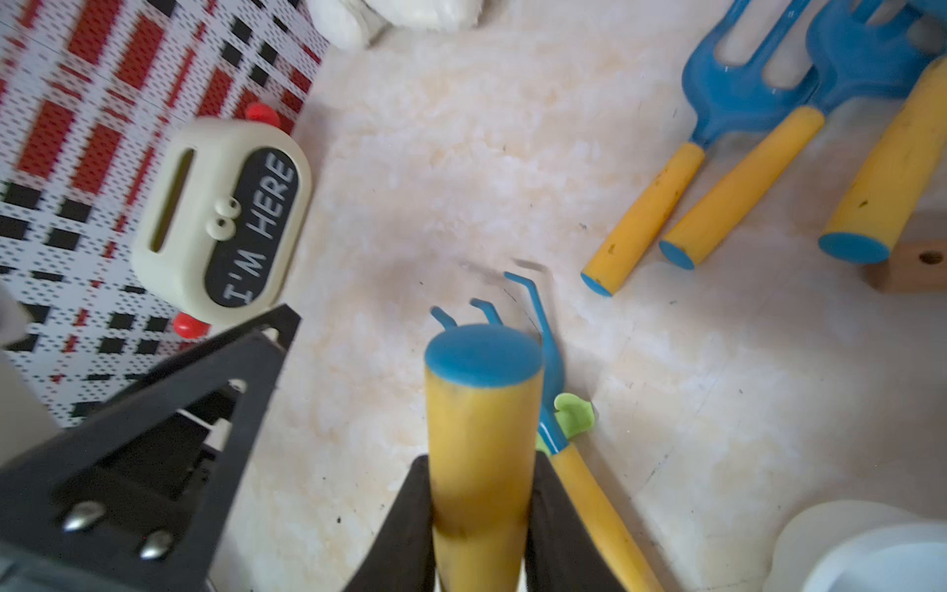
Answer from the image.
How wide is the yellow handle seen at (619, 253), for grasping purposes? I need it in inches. Approx. 0.9 inches.
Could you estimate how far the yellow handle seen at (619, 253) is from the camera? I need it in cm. Approx. 21.2 centimetres.
